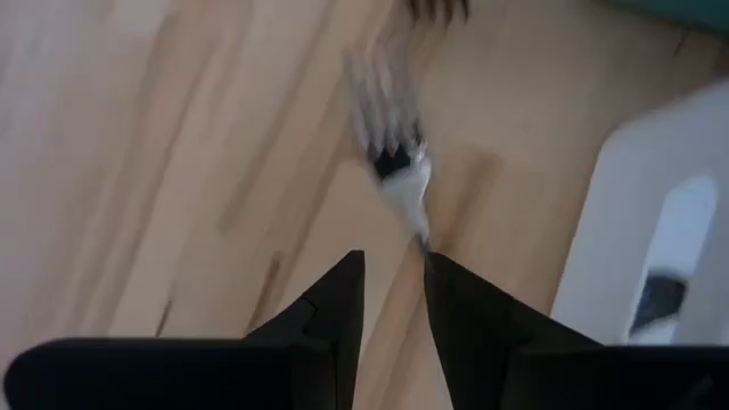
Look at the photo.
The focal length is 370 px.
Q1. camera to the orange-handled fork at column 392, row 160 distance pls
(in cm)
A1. 16.0

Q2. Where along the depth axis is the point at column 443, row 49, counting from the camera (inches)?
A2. 6.2

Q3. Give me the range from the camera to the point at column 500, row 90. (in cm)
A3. 15.7

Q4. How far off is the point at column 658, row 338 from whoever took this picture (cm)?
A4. 16.1

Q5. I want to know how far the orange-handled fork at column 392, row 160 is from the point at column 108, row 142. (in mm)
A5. 126

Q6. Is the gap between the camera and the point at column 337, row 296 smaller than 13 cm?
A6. yep

